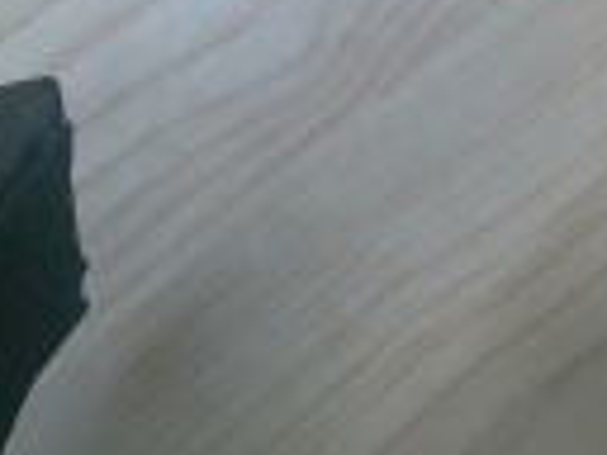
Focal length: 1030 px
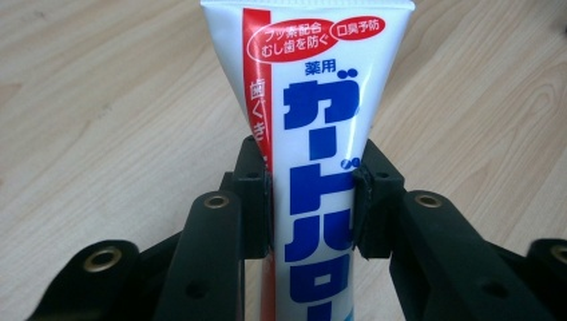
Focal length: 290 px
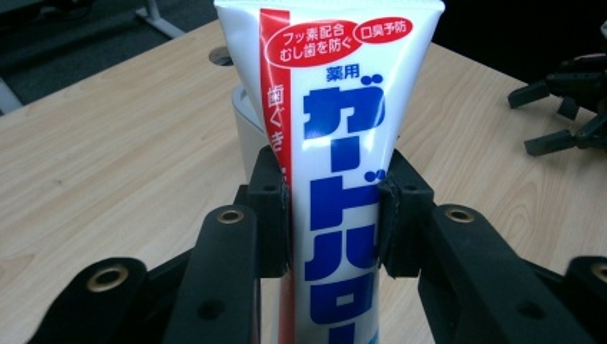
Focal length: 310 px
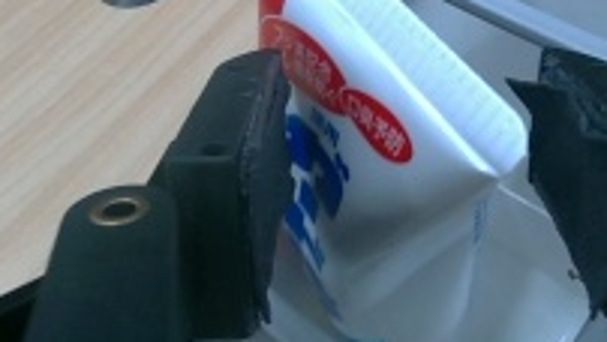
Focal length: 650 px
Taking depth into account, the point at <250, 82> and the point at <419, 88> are 25mm apart.
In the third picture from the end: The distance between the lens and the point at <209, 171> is 204mm.
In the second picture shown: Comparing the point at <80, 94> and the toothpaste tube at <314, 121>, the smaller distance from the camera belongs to the toothpaste tube at <314, 121>.
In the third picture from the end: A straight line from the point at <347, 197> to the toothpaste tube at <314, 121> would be 25mm long.
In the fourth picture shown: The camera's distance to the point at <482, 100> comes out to 85mm.
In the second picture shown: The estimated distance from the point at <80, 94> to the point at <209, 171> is 119mm.
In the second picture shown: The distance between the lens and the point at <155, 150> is 207mm.
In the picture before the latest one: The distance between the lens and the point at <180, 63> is 415mm.
